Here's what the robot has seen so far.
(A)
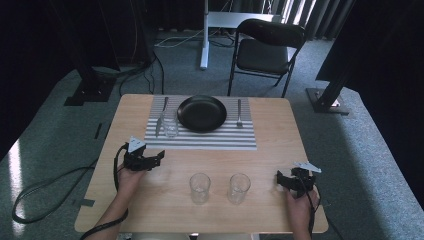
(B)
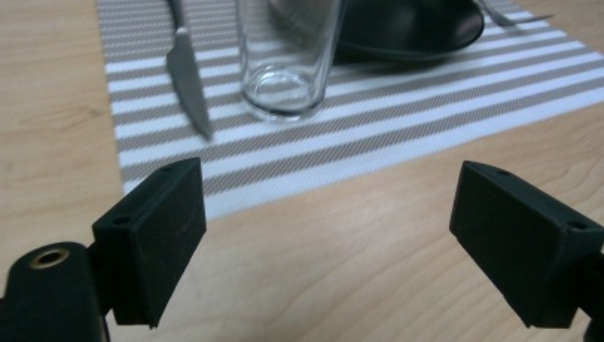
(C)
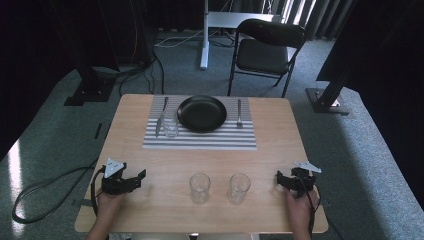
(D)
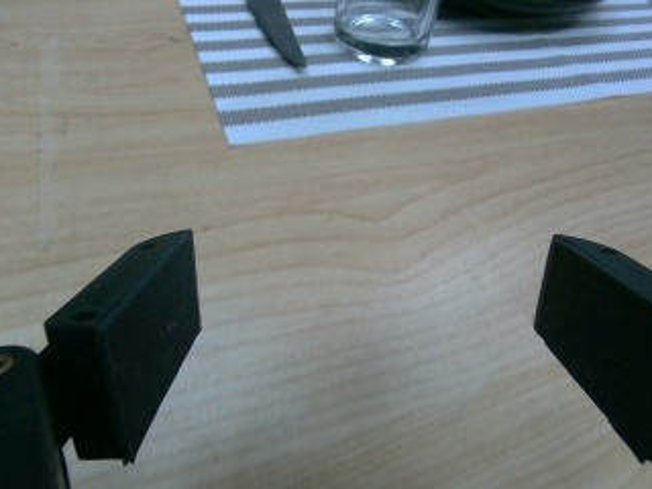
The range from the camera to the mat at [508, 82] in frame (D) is 25.8 cm.
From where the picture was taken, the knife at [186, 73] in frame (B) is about 22.8 cm away.
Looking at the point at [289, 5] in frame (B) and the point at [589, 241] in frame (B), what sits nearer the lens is the point at [589, 241] in frame (B).
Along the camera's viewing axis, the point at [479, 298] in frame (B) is 15.4 cm out.
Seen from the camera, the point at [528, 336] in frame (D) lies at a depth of 15.2 cm.
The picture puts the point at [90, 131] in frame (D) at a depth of 19.5 cm.
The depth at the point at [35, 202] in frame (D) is 16.7 cm.
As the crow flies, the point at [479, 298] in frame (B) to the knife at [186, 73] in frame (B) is 22.4 cm.
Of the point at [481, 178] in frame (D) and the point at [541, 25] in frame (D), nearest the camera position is the point at [481, 178] in frame (D).
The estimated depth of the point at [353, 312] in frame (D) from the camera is 15.1 cm.
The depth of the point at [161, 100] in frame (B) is 21.4 cm.
